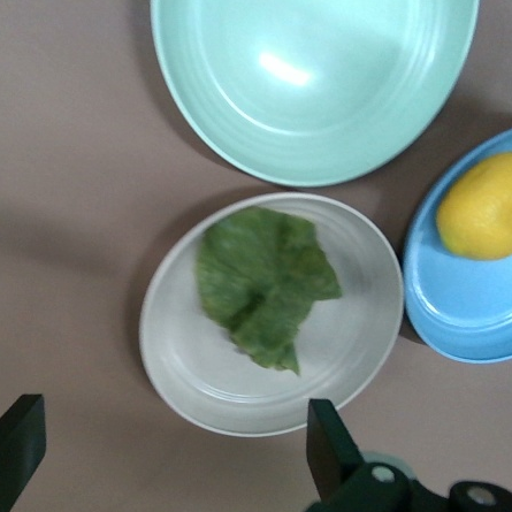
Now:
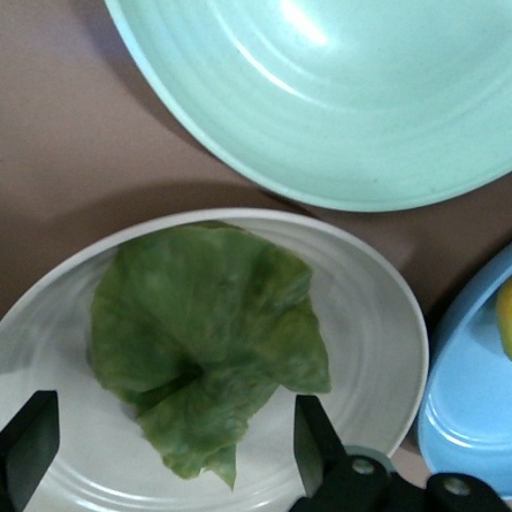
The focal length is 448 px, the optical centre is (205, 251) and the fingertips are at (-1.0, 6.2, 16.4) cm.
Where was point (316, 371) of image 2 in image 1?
[330, 282]
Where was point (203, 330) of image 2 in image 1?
[258, 267]
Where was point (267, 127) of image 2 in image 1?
[268, 151]
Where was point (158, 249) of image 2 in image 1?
[225, 225]
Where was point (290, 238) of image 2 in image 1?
[296, 208]
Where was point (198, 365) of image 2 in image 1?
[260, 292]
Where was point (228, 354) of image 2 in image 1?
[275, 278]
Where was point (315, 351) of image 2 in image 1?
[327, 271]
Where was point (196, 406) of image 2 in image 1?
[264, 317]
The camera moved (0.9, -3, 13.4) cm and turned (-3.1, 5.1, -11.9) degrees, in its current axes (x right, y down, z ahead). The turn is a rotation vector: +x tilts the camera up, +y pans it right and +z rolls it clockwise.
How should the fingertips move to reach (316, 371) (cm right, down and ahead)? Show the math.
Same point in image 1: (330, 282)
Lens distortion: small
Corrected for the turn = (330, 282) rotated by (3.1, -5.1, 11.9) degrees = (282, 278)
Disparity in y = 278 - 371 = -93 px
Pixels from centre = 278 - 251 = 27 px
Depth = (focal length * move down - pixels from centre * move ahead) / disparity = (448 * (-3) - 27 * 13.4) / (-93) = (-1344 - 361.8) / (-93) = -1705.8 / (-93) = 18.3 cm
Right of the camera = (x - centre x) * depth / focal length = (316 - 205) * 18.3 / 448 = 4.5 cm
Down from the camera = (y - centre y) * depth / focal length = (371 - 251) * 18.3 / 448 = 4.9 cm
From the fingertips = (right, down, depth) - fingertips = (4.5, 4.9, 18.3) - (-1.0, 6.2, 16.4) = (5.5, -1.3, 1.9) cm
Between the fingers? no
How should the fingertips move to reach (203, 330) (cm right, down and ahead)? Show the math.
Same point in image 1: (258, 267)
Lens distortion: small
Corrected for the turn = (258, 267) rotated by (3.1, -5.1, 11.9) degrees = (216, 249)
Disparity in y = 249 - 330 = -81 px
Pixels from centre = 249 - 251 = -2 px
Depth = (focal length * move down - pixels from centre * move ahead) / disparity = (448 * (-3) - (-2) * 13.4) / (-81) = (-1344 - (-26.8)) / (-81) = -1317.2 / (-81) = 16.3 cm
Right of the camera = (x - centre x) * depth / focal length = (203 - 205) * 16.3 / 448 = -0.1 cm
Down from the camera = (y - centre y) * depth / focal length = (330 - 251) * 16.3 / 448 = 2.9 cm
From the fingertips = (right, down, depth) - fingertips = (-0.1, 2.9, 16.3) - (-1.0, 6.2, 16.4) = (0.9, -3.3, -0.1) cm
Between the fingers? no
